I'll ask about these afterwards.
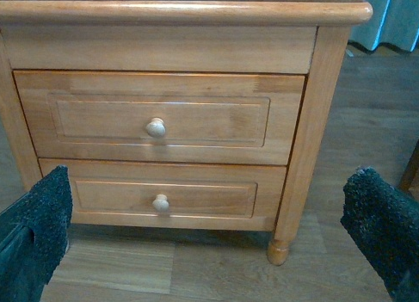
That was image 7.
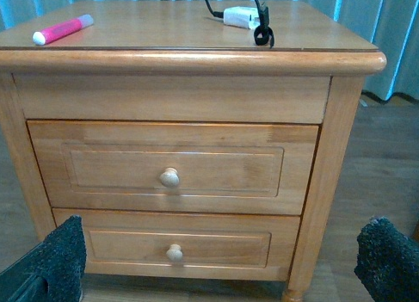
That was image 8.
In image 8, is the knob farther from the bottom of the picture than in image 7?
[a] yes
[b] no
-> b
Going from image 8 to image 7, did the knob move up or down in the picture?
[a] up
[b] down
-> a
